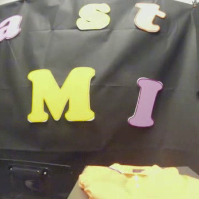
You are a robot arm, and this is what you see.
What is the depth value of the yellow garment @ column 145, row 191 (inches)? About 13 inches
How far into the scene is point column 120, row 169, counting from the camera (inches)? About 19 inches
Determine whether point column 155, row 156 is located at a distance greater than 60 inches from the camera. No
